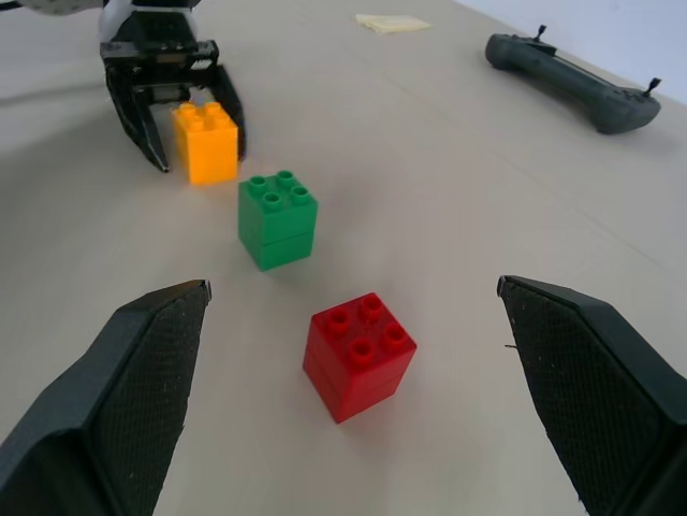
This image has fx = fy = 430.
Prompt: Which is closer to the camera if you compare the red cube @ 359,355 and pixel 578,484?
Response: Pixel 578,484.

